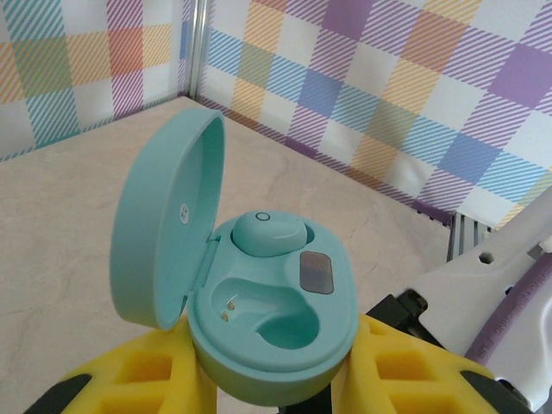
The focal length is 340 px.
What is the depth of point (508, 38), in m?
0.585
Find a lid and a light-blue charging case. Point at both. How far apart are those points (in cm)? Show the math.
Lid: at (185, 197), depth ≈ 8.8 cm
Light-blue charging case: at (274, 323), depth ≈ 7.7 cm
Difference across the image ≈ 3.7 cm
Depth difference = 8.8 - 7.7 = 1.1 cm
Straight-line distance = √(difference across the image² + depth difference²) = √(3.7² + 1.1²) = 3.9 cm
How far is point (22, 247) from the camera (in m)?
0.432
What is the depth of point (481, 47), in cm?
60.7
